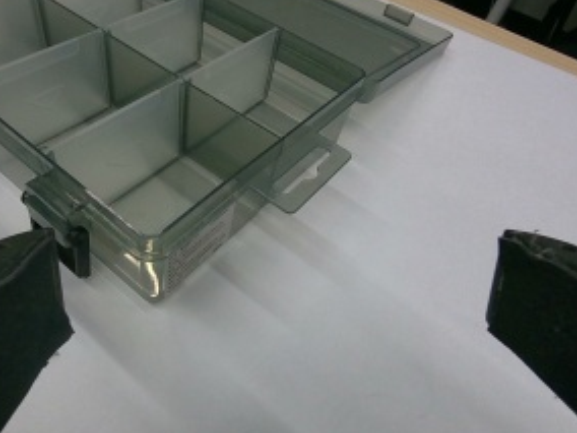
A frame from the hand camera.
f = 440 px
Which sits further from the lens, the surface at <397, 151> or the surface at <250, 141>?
the surface at <397, 151>
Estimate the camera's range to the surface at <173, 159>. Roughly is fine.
19 centimetres
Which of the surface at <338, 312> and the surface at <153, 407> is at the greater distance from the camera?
the surface at <338, 312>
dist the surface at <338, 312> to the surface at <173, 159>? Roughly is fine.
10 centimetres
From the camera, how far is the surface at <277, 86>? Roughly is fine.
23 centimetres
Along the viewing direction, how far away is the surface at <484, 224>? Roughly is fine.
21 centimetres
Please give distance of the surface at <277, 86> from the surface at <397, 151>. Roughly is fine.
7 centimetres
